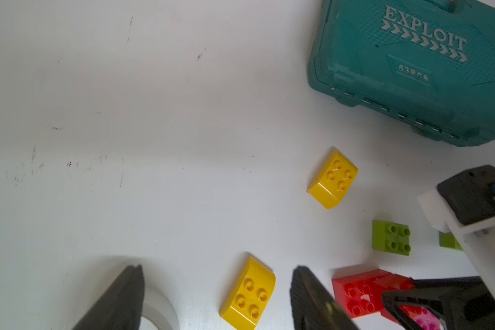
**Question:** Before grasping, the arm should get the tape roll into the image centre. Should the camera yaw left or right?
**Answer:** left

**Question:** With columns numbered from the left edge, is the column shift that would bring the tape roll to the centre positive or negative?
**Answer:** positive

